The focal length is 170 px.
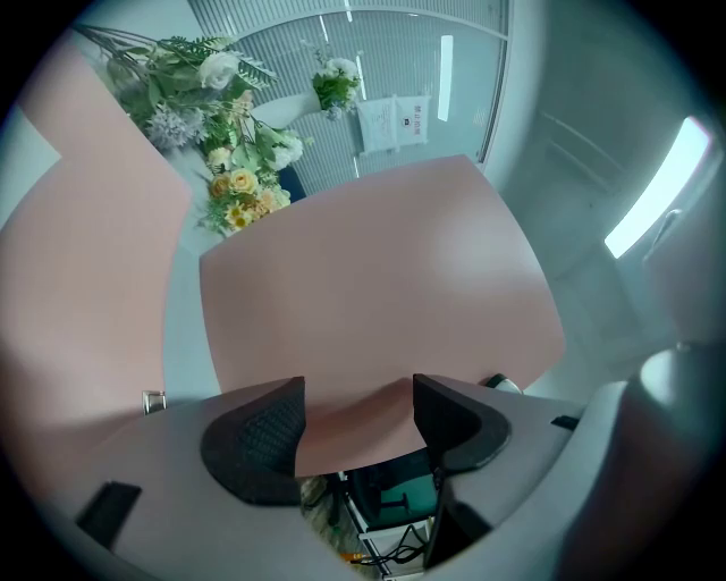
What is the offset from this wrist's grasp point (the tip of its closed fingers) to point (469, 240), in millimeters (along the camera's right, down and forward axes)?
(71, -93, 0)

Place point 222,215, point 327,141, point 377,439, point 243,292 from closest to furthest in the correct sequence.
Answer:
point 377,439, point 243,292, point 222,215, point 327,141

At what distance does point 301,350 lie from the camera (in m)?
0.105

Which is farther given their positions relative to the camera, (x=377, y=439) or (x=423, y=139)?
(x=423, y=139)

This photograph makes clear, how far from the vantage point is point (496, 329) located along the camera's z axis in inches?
4.16

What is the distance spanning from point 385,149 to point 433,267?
125.0cm

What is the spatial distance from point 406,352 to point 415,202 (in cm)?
10.7

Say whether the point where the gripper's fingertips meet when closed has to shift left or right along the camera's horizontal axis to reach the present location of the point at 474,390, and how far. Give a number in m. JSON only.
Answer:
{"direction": "right", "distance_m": 0.040}

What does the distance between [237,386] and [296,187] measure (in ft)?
3.253

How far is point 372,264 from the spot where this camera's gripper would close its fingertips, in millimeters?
72

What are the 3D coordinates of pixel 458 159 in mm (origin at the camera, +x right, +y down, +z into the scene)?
(98, -135, 132)

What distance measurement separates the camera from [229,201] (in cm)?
18.7

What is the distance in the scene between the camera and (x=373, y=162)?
1.007 m

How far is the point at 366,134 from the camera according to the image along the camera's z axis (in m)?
0.812

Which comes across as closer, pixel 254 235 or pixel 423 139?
pixel 254 235

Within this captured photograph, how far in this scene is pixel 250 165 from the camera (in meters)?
0.205

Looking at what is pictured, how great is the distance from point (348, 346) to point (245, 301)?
0.082 metres

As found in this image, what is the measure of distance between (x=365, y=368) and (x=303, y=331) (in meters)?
0.046

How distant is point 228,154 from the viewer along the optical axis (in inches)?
7.44

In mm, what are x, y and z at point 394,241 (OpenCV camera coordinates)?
(23, -36, 113)

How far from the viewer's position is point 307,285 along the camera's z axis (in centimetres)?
11.1

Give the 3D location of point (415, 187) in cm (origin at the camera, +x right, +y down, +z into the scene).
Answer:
(4.3, -8.4, 11.9)

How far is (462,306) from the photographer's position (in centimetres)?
10.4

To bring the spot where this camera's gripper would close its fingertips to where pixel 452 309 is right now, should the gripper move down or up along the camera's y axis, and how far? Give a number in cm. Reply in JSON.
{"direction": "up", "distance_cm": 4.3}

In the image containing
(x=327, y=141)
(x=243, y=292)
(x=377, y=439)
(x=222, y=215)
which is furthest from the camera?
(x=327, y=141)

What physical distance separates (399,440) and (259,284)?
14.3cm
